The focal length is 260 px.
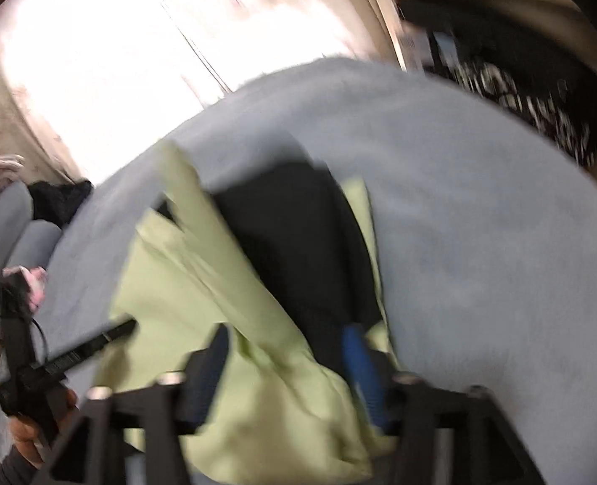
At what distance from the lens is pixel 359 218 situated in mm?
225

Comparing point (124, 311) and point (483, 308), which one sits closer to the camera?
point (483, 308)

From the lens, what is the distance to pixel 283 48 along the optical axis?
3.032 ft

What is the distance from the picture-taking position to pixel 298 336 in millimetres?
159

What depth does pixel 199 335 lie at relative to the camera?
7.60 inches

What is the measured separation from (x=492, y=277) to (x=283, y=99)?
1.971 ft

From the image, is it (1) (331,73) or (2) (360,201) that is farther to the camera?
(1) (331,73)

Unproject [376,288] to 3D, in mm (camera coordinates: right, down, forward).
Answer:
(54, 32, 173)

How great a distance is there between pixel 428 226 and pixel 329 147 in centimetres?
20.1

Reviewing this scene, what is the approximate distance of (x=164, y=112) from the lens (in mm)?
1037

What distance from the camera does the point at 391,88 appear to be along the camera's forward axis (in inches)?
16.96

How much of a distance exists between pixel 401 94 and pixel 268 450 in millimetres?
535

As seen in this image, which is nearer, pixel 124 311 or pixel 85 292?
pixel 124 311

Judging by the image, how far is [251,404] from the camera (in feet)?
0.44

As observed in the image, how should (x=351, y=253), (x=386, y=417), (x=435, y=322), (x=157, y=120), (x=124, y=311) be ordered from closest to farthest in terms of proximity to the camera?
(x=386, y=417), (x=435, y=322), (x=351, y=253), (x=124, y=311), (x=157, y=120)

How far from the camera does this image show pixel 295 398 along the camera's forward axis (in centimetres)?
13.3

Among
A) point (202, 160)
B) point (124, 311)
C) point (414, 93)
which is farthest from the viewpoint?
point (202, 160)

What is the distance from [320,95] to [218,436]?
0.60 meters

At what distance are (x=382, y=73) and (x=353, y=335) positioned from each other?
0.64 m

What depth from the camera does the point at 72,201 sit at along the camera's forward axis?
35.60 inches

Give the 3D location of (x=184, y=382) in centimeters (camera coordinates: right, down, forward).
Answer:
(-3.5, 4.3, 6.6)

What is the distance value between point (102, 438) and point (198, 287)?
186mm

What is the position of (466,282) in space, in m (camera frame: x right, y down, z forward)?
(0.124, 0.027, 0.160)
